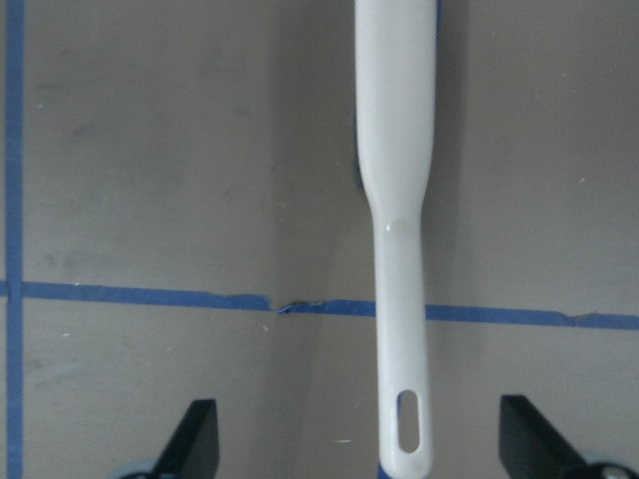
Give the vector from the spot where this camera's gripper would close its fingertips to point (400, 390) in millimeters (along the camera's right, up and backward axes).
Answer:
(24, -12, -55)

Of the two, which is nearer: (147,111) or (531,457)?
(531,457)

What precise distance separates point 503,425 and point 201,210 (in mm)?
203

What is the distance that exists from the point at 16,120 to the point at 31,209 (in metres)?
0.052

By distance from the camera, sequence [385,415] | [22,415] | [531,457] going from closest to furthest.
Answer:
[531,457] → [385,415] → [22,415]

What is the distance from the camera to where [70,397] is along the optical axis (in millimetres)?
291

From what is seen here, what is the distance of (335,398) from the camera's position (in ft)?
0.985

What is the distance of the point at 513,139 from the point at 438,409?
18.0 cm

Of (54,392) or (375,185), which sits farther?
(54,392)

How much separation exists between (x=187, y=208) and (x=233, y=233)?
0.031 metres

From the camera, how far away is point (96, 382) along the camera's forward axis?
29.0 centimetres

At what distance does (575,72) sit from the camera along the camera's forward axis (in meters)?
0.279

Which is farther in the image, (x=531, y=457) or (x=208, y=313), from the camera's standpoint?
(x=208, y=313)

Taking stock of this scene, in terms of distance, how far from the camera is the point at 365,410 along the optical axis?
0.302 metres

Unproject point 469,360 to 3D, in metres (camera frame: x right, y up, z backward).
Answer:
(0.094, -0.081, -0.302)

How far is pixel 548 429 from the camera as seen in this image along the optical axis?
12.2cm

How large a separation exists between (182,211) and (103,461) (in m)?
0.172

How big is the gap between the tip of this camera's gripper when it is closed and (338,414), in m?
0.153

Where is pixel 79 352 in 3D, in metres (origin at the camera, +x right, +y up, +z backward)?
(-0.153, -0.073, -0.287)

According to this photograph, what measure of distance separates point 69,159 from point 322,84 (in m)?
0.156

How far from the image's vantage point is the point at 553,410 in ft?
1.018

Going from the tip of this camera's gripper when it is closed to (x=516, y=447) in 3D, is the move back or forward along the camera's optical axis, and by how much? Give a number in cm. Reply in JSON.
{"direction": "back", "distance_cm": 2.7}

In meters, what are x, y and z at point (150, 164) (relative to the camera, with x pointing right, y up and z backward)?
(-0.104, 0.043, -0.274)

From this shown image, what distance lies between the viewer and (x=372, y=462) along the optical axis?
30.8 cm

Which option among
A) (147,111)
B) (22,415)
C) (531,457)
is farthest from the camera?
(22,415)

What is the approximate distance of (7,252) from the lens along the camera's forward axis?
0.906 feet

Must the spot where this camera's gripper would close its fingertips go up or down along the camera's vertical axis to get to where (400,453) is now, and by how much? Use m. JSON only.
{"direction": "down", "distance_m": 0.039}
